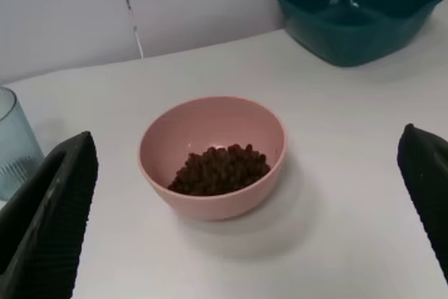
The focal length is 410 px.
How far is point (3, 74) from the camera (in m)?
0.651
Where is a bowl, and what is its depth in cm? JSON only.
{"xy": [180, 135], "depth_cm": 45.3}
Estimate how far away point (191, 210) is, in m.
0.377
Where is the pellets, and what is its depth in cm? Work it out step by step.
Position in the image: (220, 170)
Edge pixels: (176, 175), (268, 165)
Size in the image = sqrt((268 - 176)**2 + (175 - 165)**2) = 93 px
Actual size ~ 10.0 cm
Distance from the camera = focal length * actual size / size in the image = 410 * 10.0 / 93 = 44.1 cm
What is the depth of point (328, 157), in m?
0.459
